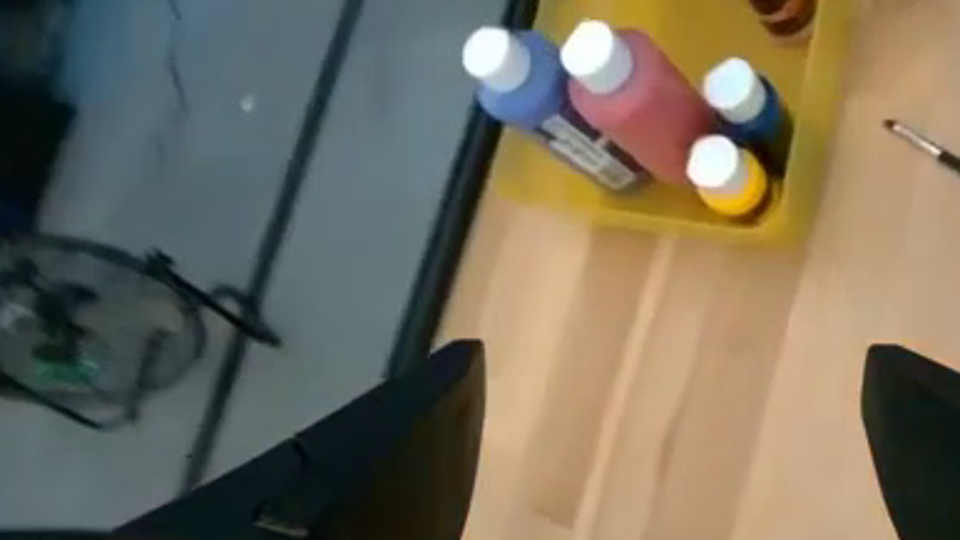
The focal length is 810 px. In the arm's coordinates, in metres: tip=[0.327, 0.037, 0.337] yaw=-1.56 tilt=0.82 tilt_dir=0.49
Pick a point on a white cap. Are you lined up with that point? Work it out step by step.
White cap: pixel (598, 58)
Where the gripper would land, going straight down: (926, 491)
Gap right in the picture ≈ -0.099 m
Gap up in the picture ≈ 0.182 m
Picture right, in the arm's axes = (cos(yaw), sin(yaw)) = (cos(-1.56), sin(-1.56)) = (0.011, -1.000)
Picture up, in the arm's axes = (-sin(yaw), cos(yaw)) = (1.000, 0.011)
Move = gap right × picture right + gap up × picture up = -0.099 × (0.011, -1.000) + 0.182 × (1.000, 0.011) = (0.181, 0.101) m
Target = tip + move = (0.327, 0.037) + (0.181, 0.101) = (0.508, 0.138) m
Distance to move = √(0.181² + 0.101²) = 0.207 m
Lined up (within 0.02 m)? 0.207 ≥ 0.02, so no
